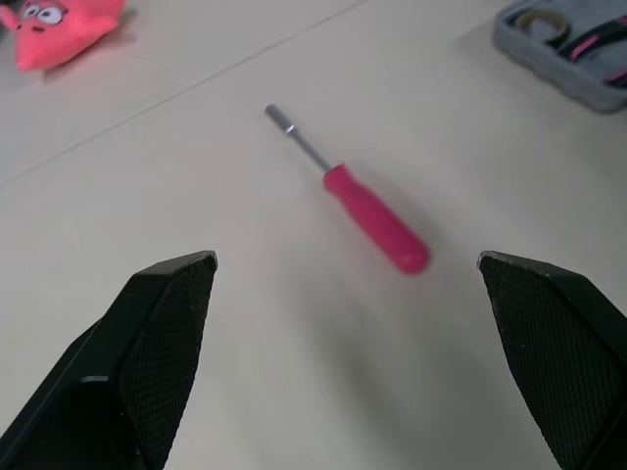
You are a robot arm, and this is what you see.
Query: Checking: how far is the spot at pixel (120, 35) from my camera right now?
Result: Around 38.7 cm.
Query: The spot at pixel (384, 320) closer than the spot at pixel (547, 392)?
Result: Nope.
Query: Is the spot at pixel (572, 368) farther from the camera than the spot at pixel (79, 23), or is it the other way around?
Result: The spot at pixel (79, 23).
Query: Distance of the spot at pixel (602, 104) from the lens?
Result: Around 26.2 cm.
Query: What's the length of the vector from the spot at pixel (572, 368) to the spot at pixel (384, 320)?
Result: Around 14.7 cm.
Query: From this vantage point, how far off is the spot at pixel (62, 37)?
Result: Around 34.6 cm.
